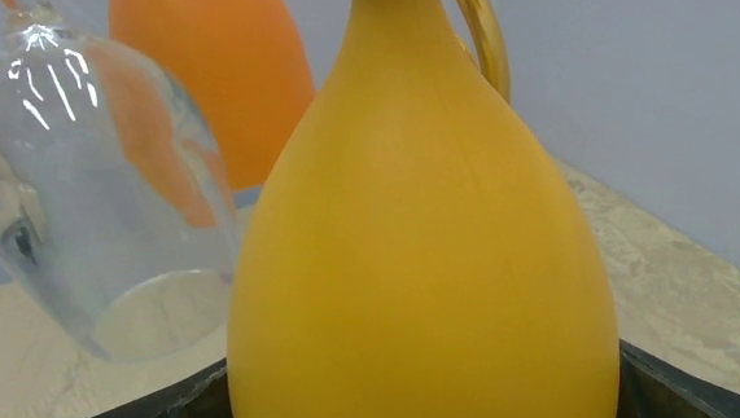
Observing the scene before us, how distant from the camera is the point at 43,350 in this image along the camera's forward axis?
44.5 cm

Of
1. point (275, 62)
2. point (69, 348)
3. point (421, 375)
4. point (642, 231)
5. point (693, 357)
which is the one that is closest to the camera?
point (421, 375)

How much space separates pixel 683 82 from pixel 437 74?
0.436 m

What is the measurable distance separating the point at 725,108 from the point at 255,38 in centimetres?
35.8

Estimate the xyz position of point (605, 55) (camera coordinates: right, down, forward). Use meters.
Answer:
(0.218, -0.143, 0.499)

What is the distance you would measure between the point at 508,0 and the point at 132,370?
0.502m

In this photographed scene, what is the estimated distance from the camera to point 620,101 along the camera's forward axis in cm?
49.8

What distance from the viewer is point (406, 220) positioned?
0.259ft

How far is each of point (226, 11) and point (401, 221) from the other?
7.12 inches

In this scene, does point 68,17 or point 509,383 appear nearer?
point 509,383

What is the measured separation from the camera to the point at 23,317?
18.82 inches

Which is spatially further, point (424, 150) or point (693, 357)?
point (693, 357)

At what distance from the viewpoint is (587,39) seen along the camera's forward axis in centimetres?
51.5

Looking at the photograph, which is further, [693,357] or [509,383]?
[693,357]

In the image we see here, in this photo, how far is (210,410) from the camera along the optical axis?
0.335ft

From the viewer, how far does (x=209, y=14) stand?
0.228m

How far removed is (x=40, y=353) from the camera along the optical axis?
44.1 centimetres

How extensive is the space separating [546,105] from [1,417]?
0.538 metres

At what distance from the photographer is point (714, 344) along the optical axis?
0.362 m

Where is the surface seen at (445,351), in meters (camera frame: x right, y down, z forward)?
(0.011, 0.020, 0.079)

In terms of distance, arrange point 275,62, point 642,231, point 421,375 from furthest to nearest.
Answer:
1. point 642,231
2. point 275,62
3. point 421,375

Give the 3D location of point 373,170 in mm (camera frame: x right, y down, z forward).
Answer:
(1, -5, 80)
